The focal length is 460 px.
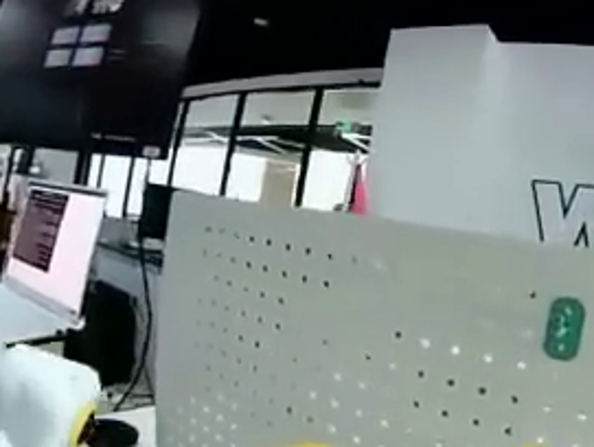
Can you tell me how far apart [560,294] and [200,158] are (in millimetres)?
5406

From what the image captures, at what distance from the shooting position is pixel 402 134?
2.914 m

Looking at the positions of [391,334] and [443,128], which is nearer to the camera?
[391,334]

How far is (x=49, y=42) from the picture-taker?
778mm

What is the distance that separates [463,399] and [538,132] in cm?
266.4

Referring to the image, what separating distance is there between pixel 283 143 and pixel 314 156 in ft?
1.526

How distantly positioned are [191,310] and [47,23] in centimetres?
68.8

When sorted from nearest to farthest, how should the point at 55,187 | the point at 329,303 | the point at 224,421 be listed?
the point at 329,303
the point at 224,421
the point at 55,187

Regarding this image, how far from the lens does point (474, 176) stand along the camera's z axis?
2.602 m

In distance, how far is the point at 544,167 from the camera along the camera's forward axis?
2463 mm

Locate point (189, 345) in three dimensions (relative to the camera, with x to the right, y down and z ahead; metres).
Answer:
(-0.133, 0.142, 0.533)

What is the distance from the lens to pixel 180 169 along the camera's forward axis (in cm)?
567.6

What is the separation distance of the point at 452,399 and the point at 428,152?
2638 millimetres

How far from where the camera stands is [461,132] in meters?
2.682

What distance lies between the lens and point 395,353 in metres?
0.353

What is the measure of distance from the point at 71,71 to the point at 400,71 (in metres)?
2.614

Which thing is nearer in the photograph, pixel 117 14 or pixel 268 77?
pixel 117 14

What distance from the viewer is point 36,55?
78.6 centimetres

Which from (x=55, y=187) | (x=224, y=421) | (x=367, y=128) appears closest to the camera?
(x=224, y=421)

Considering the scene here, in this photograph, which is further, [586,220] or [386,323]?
[586,220]

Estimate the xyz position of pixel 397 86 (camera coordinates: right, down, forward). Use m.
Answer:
(0.654, -0.929, 2.985)

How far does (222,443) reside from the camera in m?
0.487

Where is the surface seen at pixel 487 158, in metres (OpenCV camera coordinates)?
(1.152, -0.404, 2.647)
